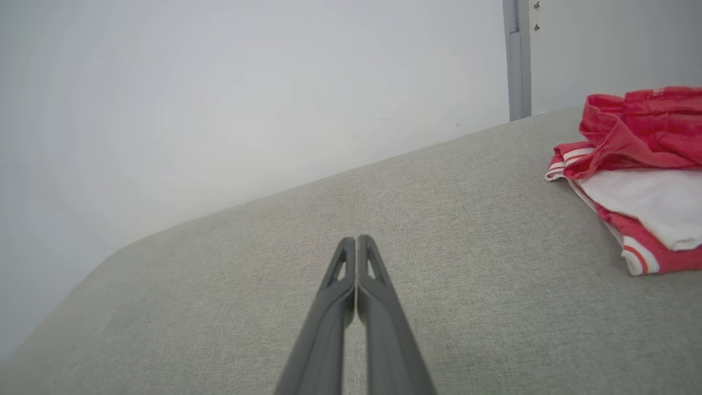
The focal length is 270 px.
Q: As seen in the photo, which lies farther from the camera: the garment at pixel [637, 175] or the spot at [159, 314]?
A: The spot at [159, 314]
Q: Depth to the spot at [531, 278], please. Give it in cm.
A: About 20.2 cm
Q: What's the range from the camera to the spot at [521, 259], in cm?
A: About 21.5 cm
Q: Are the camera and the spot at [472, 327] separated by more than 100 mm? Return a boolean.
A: True
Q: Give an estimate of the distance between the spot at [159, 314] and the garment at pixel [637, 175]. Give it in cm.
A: About 51.0 cm
